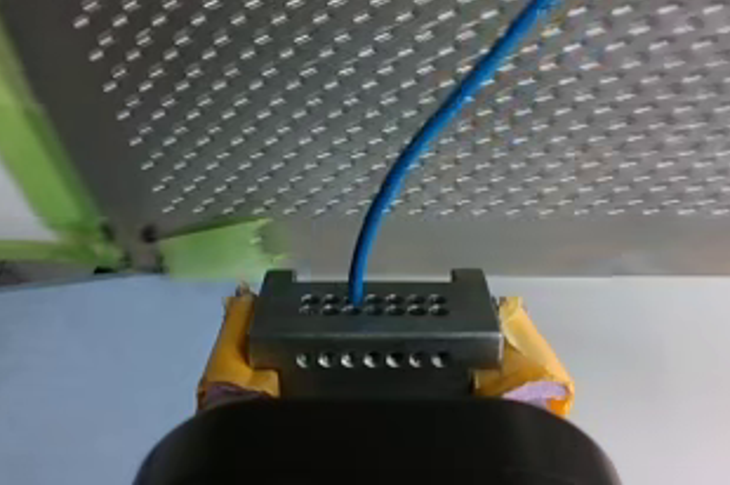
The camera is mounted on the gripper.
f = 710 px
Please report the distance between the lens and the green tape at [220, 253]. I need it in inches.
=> The green tape at [220, 253] has a depth from the camera of 18.9 in.
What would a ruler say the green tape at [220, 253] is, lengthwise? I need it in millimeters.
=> Along its longest axis, the green tape at [220, 253] measures 77 mm.
